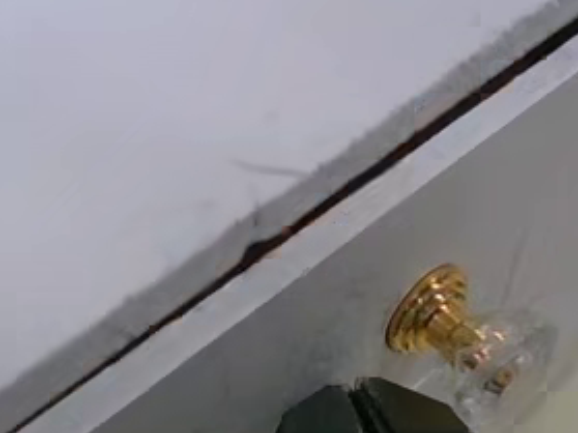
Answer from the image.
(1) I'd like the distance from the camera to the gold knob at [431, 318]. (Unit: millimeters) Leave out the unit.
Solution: 98
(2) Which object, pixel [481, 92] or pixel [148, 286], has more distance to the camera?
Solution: pixel [481, 92]
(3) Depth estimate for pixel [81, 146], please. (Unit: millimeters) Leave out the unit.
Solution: 88
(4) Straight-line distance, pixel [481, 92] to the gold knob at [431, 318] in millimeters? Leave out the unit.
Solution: 27
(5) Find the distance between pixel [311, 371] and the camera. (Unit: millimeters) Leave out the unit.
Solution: 87
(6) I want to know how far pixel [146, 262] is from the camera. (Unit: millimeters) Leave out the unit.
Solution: 75
